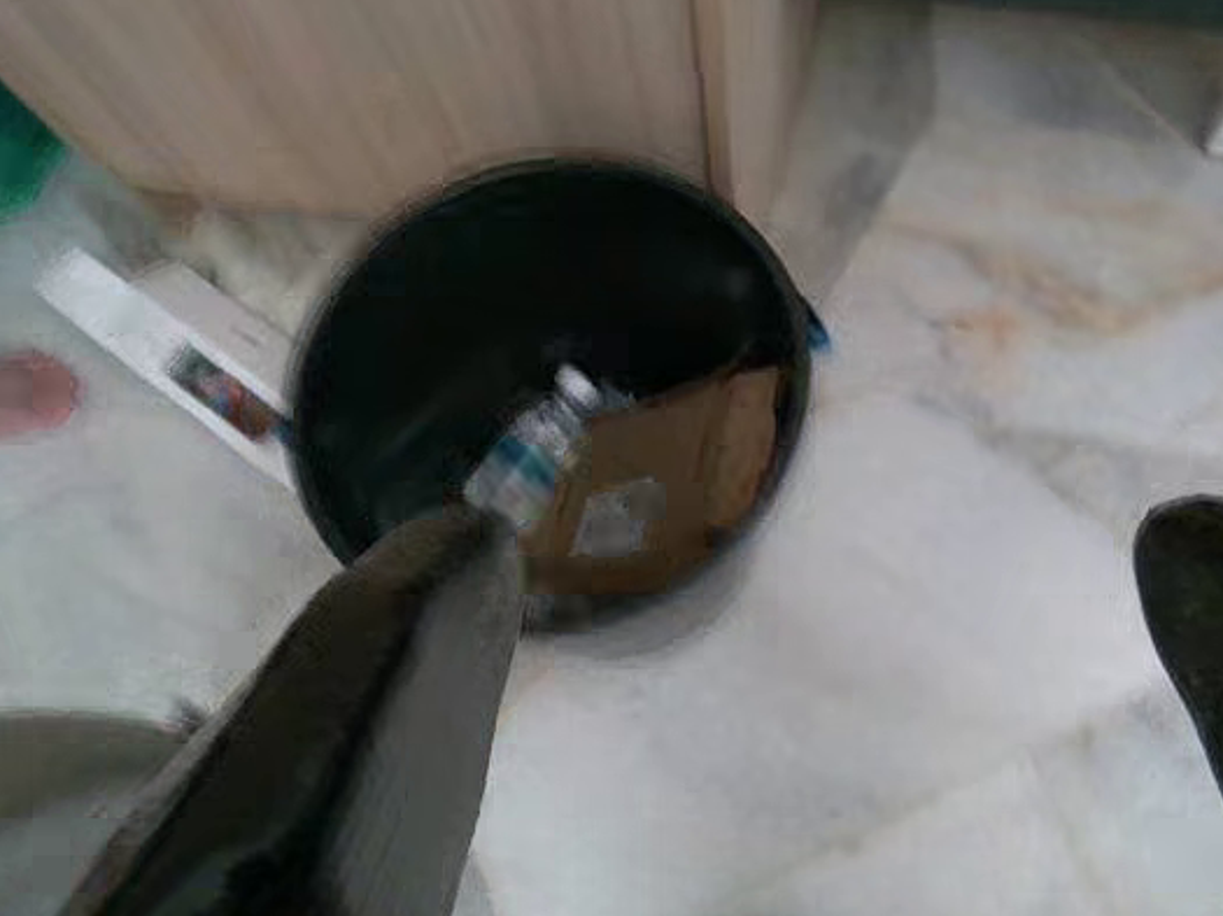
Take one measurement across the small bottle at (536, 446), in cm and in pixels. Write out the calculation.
Physical size ≈ 5.3 cm
Endpoints: (510, 426), (564, 467)
Apparent size = √((564 - 510)² + (467 - 426)²) = 68 px
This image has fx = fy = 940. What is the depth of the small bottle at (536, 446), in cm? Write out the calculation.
Distance from the camera = focal length · physical size / apparent size = 940 · 5.3 / 68 = 73.3 cm
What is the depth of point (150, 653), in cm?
76.4
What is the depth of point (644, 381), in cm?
72.3
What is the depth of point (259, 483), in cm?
80.8
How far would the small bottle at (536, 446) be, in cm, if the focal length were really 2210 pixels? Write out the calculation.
Distance from the camera = focal length · physical size / apparent size = 2210 · 5.3 / 68 = 172.2 cm
